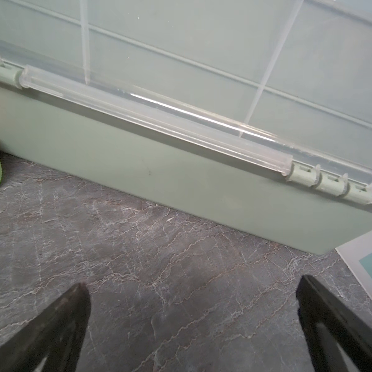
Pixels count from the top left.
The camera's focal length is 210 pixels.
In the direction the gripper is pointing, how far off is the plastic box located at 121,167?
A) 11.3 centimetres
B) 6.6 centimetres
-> A
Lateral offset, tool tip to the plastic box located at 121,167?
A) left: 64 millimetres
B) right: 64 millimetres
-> A
